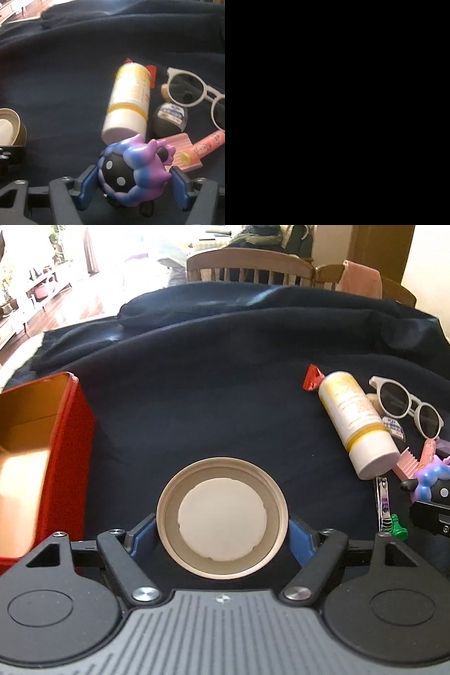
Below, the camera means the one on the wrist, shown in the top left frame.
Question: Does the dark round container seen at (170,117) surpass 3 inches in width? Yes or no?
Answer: no

